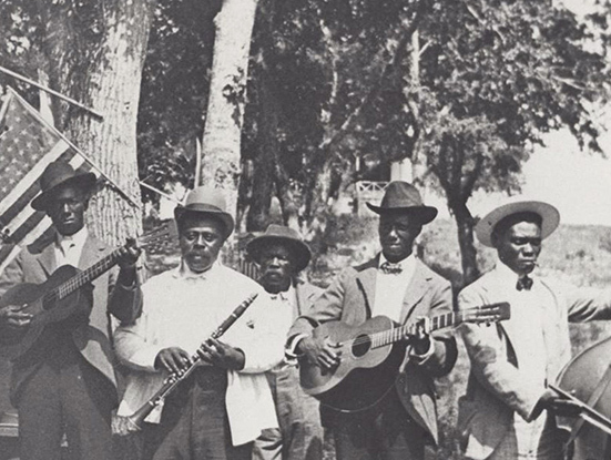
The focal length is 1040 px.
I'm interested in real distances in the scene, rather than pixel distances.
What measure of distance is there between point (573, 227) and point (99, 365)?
2570 millimetres

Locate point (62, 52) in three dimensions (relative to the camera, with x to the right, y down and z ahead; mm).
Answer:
(-1336, -972, 5793)

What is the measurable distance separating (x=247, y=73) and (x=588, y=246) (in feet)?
6.99

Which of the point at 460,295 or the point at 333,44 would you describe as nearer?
the point at 460,295

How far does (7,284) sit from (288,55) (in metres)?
2.05

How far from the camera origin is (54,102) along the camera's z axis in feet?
18.7

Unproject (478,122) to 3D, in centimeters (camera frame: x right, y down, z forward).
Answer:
(100, -62, 608)

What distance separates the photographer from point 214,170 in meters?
5.78

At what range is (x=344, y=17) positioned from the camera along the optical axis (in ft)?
19.9

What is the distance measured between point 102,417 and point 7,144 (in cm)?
153

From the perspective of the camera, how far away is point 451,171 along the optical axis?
5.95 metres

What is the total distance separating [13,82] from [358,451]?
2712mm

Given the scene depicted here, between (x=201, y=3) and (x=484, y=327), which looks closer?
(x=484, y=327)

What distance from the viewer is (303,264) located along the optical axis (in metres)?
5.55

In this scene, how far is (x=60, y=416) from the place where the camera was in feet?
17.2

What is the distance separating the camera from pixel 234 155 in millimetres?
5836

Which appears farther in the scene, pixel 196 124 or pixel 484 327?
pixel 196 124

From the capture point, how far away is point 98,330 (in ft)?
17.3

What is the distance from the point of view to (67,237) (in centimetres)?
539

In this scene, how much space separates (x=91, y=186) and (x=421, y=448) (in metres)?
2.19

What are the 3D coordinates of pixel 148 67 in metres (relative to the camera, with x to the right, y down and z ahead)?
(-0.88, -0.91, 5.90)
